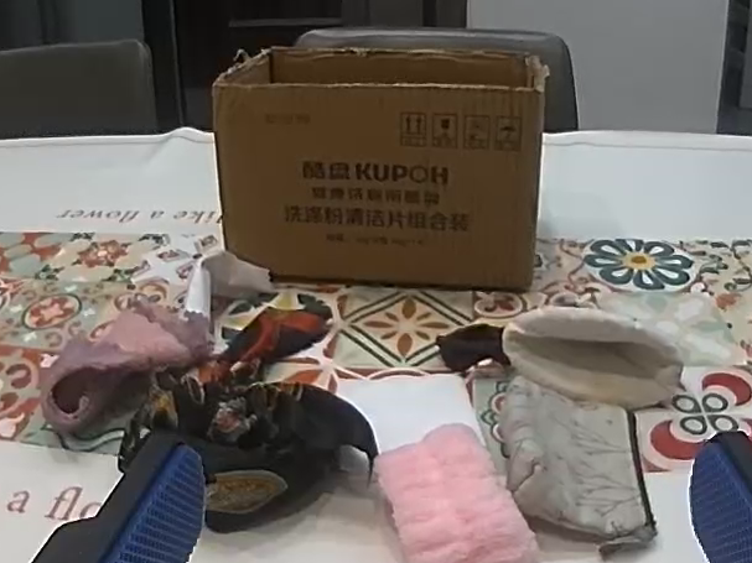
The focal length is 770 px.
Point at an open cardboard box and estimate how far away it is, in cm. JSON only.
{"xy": [377, 175], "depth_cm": 53.3}
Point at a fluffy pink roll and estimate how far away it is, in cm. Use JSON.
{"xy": [457, 517], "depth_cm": 31.1}
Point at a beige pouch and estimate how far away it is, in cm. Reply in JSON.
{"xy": [591, 356], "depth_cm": 44.5}
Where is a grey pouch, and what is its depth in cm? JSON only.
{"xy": [579, 468], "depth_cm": 37.6}
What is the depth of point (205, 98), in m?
3.592
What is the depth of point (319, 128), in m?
0.522
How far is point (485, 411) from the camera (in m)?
0.442
